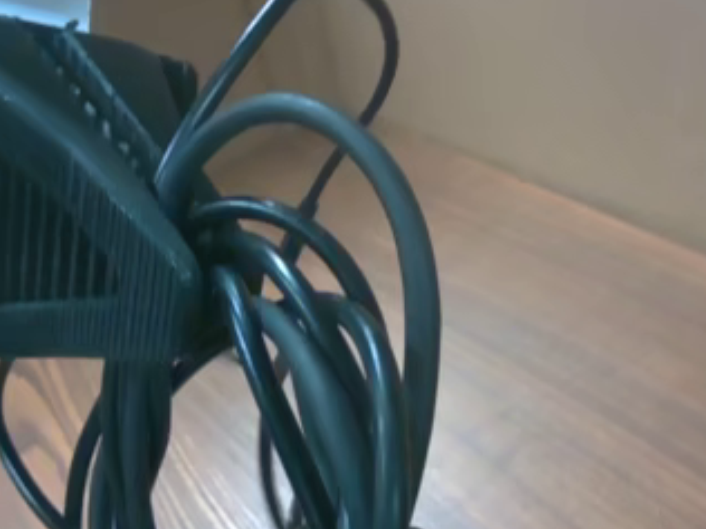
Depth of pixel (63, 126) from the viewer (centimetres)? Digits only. 11.9
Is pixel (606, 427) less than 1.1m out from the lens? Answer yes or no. yes
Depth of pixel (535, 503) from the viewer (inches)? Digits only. 21.2
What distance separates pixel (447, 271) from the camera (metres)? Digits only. 0.783
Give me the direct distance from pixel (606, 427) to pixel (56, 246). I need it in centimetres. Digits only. 54.1
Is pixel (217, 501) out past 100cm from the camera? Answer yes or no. no
